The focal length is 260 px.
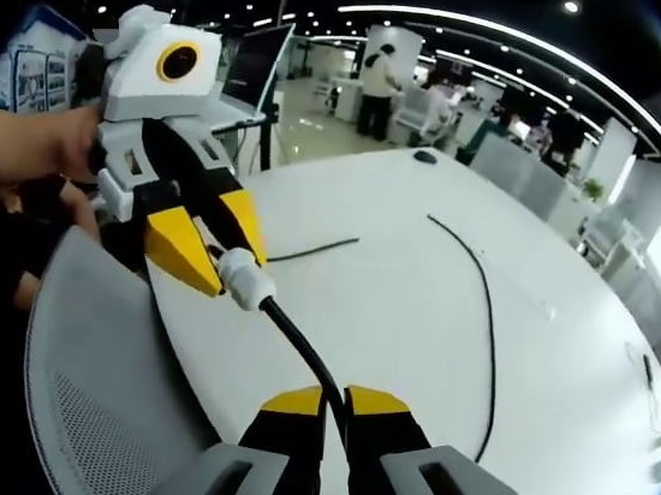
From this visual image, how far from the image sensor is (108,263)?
0.25 meters

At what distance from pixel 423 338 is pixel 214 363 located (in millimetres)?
283

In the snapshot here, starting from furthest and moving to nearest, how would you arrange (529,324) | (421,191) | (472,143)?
(472,143)
(421,191)
(529,324)

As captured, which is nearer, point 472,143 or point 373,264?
point 373,264

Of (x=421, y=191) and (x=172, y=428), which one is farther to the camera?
(x=421, y=191)

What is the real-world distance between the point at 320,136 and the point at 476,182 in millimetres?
2761

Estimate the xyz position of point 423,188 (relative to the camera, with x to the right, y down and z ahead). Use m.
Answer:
(0.274, -0.178, 0.704)

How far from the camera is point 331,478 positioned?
179mm

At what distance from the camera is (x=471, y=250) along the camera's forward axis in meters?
0.51

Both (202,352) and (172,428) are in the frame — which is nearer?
(172,428)

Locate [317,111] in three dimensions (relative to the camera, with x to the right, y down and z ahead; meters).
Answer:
(-0.222, -2.528, 4.222)

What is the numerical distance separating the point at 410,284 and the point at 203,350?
32.9cm

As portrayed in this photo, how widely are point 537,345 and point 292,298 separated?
46.2 cm

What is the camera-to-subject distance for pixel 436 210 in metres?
0.61

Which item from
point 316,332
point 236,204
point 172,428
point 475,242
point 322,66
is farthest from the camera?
point 322,66

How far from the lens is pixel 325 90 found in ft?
12.81

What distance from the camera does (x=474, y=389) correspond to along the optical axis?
272 mm

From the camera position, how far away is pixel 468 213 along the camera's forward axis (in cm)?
65.0

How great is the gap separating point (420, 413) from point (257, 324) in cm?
23.6

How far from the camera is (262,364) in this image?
271 mm

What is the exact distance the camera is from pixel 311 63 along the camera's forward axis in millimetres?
4584

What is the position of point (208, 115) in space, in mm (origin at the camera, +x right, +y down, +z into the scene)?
(-309, -344, 537)

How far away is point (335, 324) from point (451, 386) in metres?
0.18
